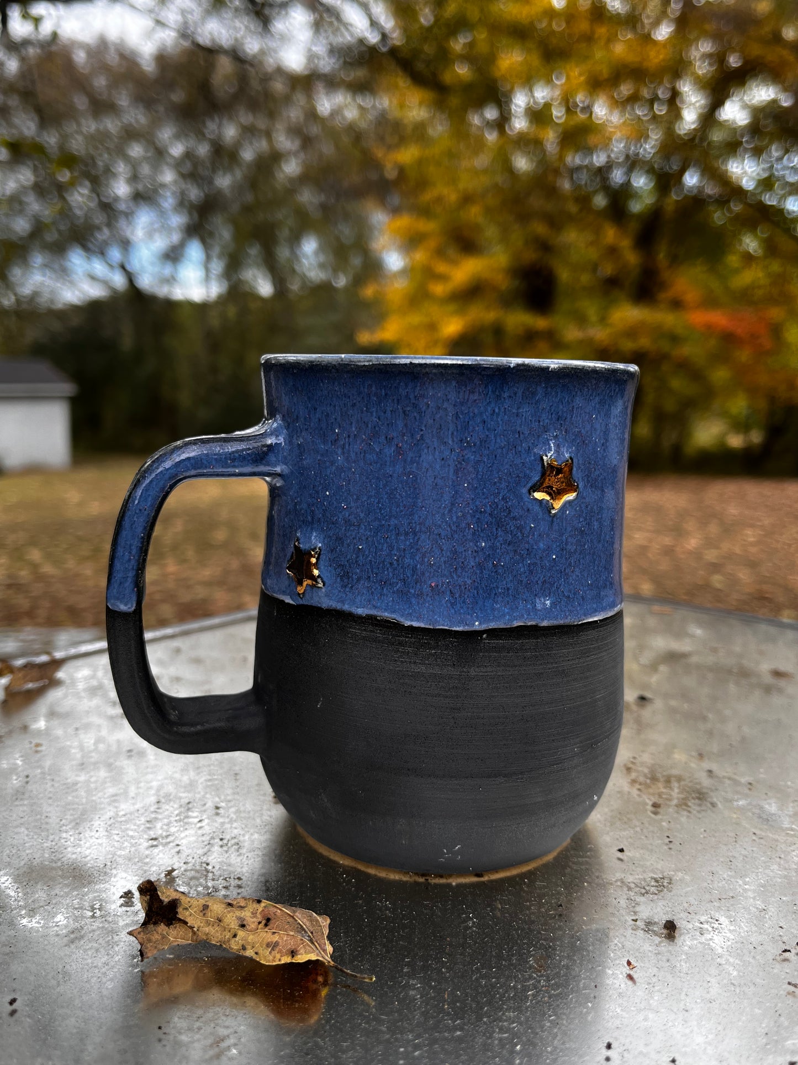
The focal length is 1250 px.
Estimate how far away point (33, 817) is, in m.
0.320
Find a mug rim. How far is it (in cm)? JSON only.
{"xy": [455, 362], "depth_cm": 26.6}
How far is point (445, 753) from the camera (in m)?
0.276
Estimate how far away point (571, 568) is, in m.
0.283
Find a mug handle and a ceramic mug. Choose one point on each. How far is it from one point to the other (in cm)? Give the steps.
Mug handle: pixel (128, 594), depth ≈ 28.0 cm
Ceramic mug: pixel (414, 602), depth ≈ 27.4 cm
Gap in the image plane ≈ 6.4 cm
Depth gap = 28.0 − 27.4 = 0.6 cm
Total distance = √(gap in the image plane² + depth gap²) = √(6.4² + 0.6²) = 6.4 cm
